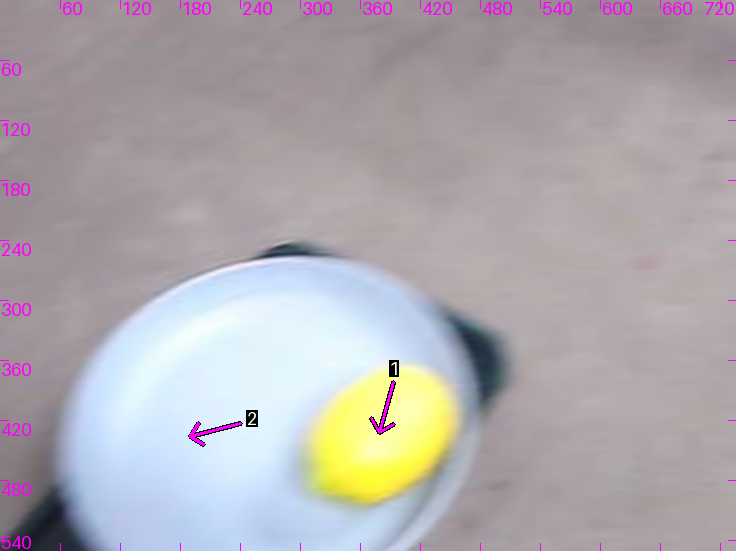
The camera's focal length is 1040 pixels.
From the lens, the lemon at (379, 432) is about 48.3cm away.
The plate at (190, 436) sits 54.7cm from the camera.
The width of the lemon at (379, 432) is 5.6cm.
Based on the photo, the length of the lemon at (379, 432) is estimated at 8.5cm.
